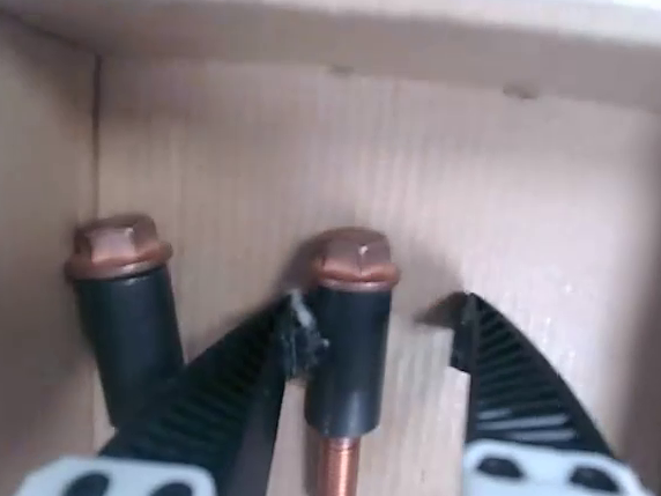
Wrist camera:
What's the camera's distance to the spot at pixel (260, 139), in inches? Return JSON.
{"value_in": 4.8}
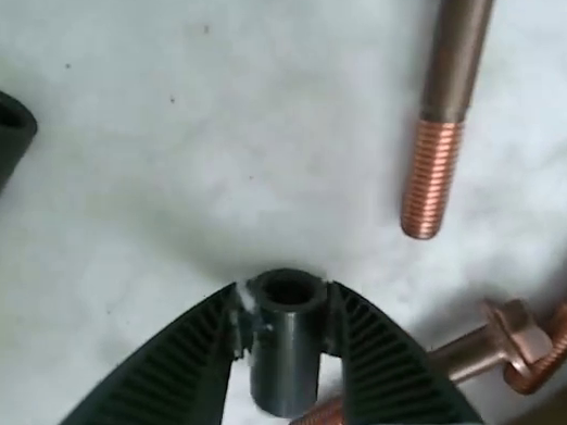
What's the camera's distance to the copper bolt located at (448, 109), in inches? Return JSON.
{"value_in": 4.3}
